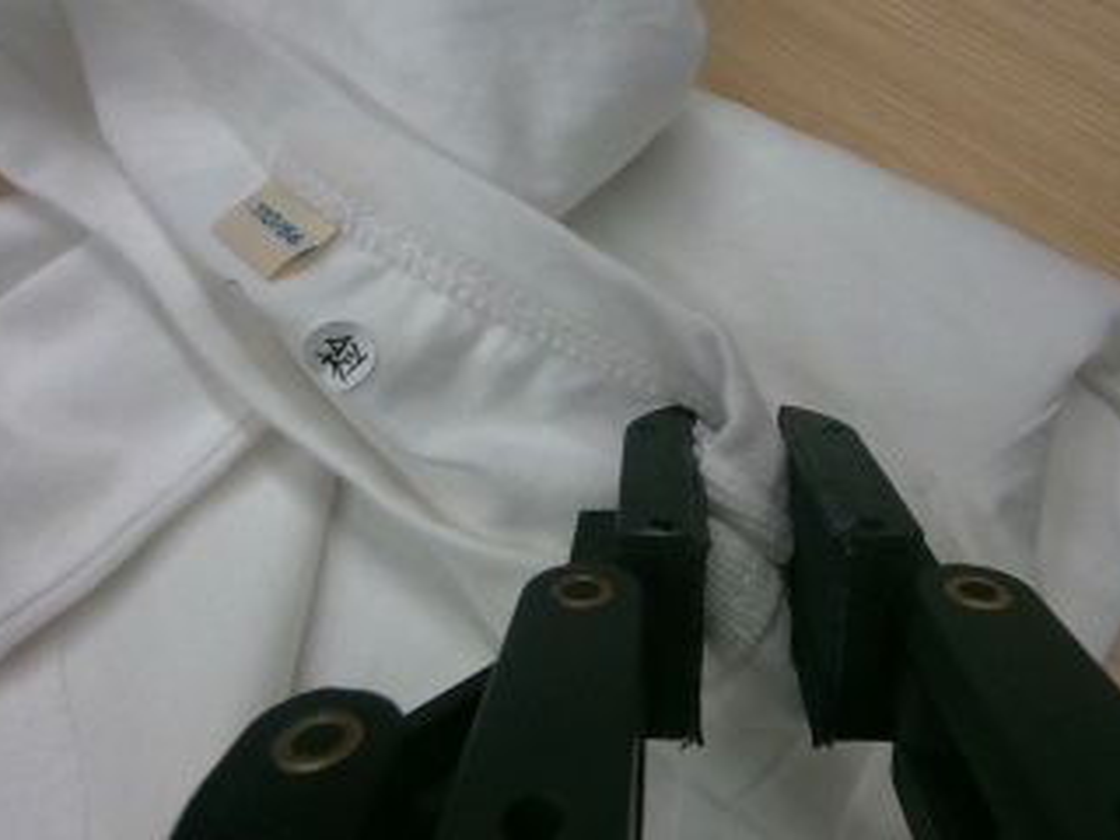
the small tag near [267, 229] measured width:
0.010 m
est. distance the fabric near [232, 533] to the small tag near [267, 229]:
0.051 m
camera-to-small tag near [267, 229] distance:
0.095 m
